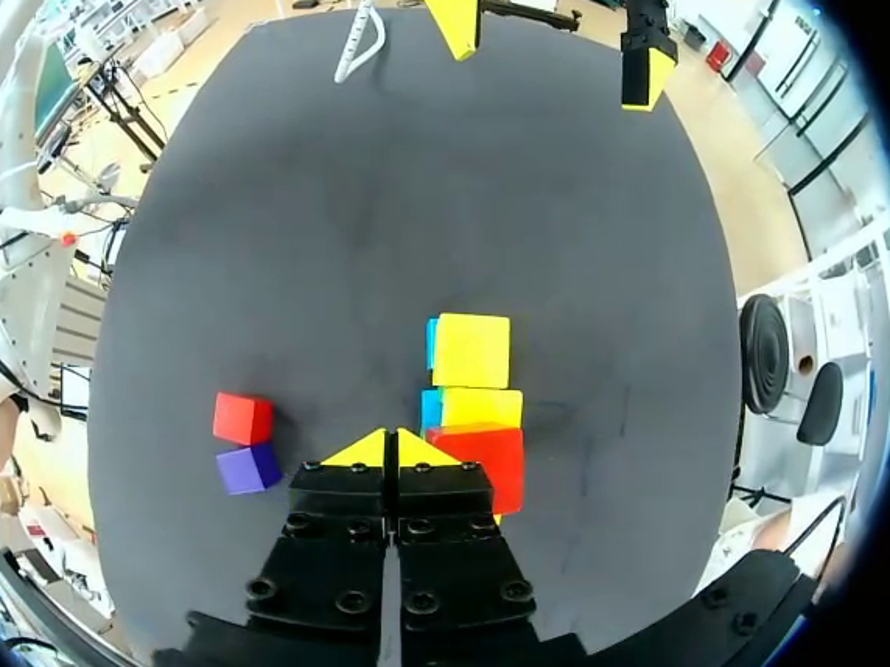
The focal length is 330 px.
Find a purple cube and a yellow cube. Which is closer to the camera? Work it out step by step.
Purple cube: at (249, 468), depth: about 17.6 cm
Yellow cube: at (472, 341), depth: about 13.4 cm
Depths: 13.4 < 17.6
Closer to the camera: yellow cube
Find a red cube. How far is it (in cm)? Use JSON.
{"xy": [243, 419], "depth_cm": 18.4}
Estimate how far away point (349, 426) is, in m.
0.211
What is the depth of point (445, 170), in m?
0.257
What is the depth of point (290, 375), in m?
0.221
